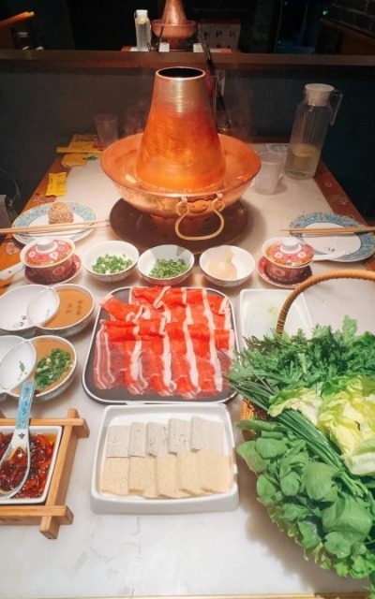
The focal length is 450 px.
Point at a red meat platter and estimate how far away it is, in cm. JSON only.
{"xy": [161, 346], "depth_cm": 71.3}
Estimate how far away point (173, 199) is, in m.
0.796
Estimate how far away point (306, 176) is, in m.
1.206
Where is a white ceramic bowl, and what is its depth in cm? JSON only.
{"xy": [41, 353], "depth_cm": 69.6}
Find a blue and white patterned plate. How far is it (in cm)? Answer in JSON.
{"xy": [42, 219], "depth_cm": 102.2}
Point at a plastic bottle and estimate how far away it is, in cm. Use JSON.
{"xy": [310, 129], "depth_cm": 121.0}
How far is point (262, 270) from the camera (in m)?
0.868
